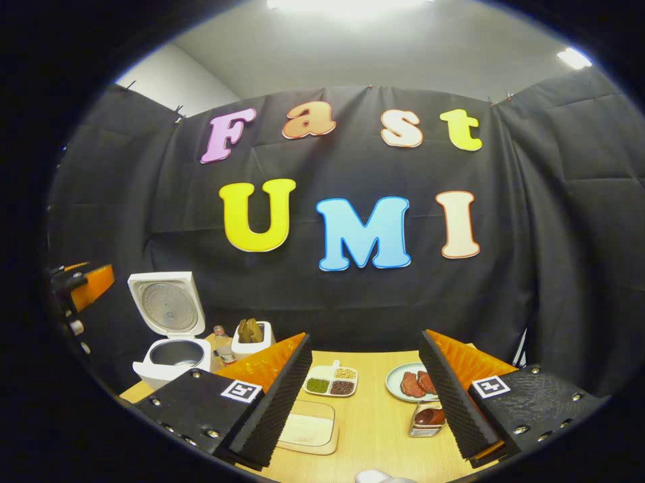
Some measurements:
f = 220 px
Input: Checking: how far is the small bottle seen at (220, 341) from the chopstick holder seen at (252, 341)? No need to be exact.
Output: 10 cm
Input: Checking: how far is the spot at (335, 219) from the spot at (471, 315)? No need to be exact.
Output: 75 cm
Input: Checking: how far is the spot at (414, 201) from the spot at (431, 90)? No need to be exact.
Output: 82 cm
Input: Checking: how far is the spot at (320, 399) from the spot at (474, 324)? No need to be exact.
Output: 74 cm
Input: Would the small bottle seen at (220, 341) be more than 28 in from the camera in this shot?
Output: no
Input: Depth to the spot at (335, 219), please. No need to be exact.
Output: 82 cm
